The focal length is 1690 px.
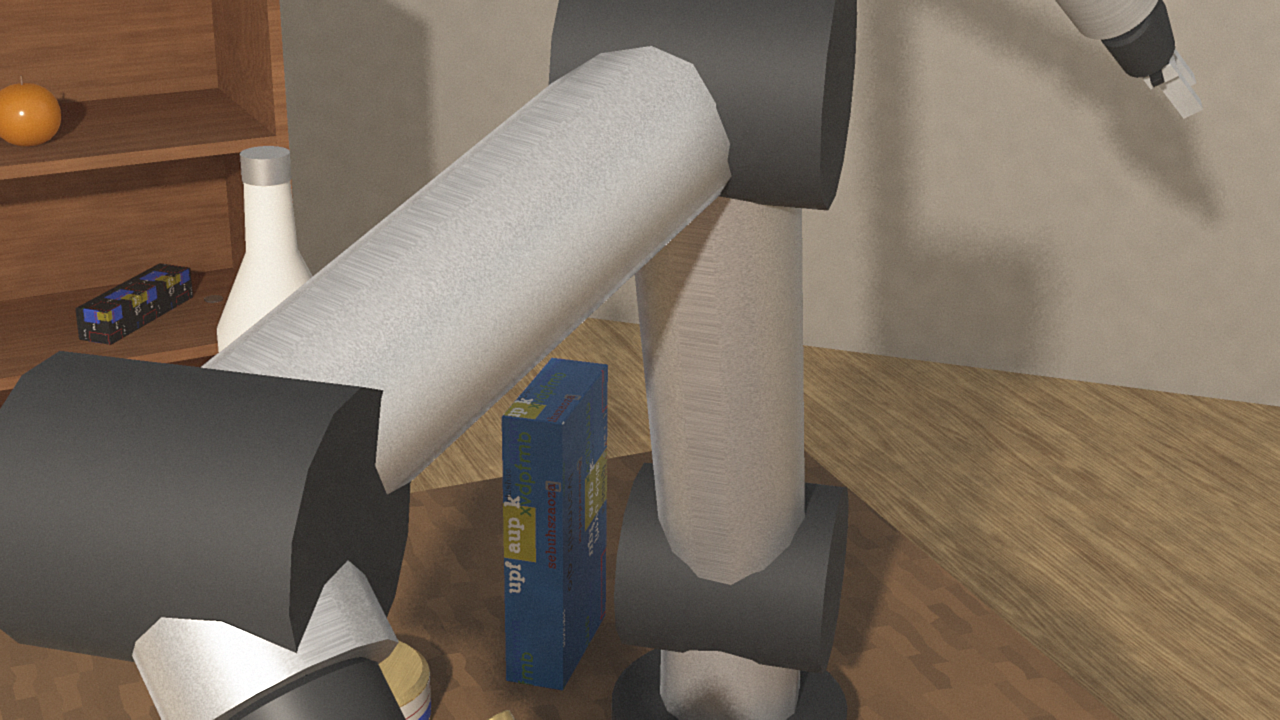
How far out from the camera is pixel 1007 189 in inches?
124.72

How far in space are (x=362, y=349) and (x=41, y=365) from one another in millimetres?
108

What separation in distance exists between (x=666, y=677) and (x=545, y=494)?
12.7cm

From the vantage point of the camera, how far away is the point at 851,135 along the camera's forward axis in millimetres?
3220

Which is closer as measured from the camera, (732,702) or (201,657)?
(201,657)

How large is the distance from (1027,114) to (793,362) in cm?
242.4

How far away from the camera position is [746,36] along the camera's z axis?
671mm

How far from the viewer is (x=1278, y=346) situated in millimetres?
3124

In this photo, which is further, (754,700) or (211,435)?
(754,700)

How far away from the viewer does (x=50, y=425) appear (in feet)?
1.805

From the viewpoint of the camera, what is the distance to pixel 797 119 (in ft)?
2.197

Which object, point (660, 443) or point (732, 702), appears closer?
point (660, 443)

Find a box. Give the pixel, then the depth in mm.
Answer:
(554, 520), 997 mm

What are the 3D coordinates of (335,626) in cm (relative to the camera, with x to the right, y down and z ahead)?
(-9.8, 8.6, 54.5)

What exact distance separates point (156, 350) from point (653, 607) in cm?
125.7

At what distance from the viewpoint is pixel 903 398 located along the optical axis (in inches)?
124.84

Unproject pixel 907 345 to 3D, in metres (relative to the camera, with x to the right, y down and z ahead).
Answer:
(0.528, -0.029, 3.341)

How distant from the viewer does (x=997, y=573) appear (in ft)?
8.434
